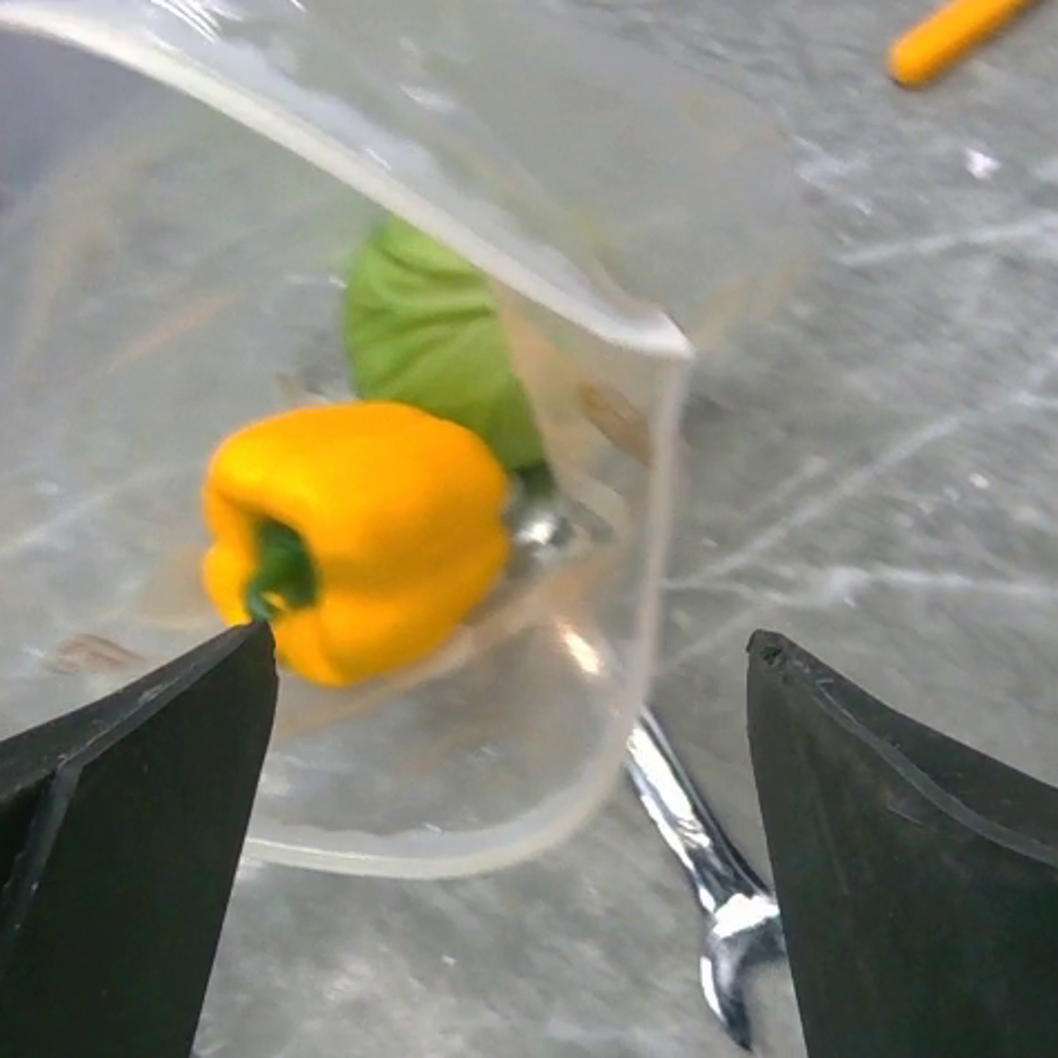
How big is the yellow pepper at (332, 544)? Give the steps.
Physical size ≈ 8.5 cm
Edges: (214, 544), (507, 544)
Size in pixels = 507 - 214 = 293 px
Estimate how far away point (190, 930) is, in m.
0.115
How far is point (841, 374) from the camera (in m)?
0.358
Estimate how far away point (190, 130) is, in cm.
46.7
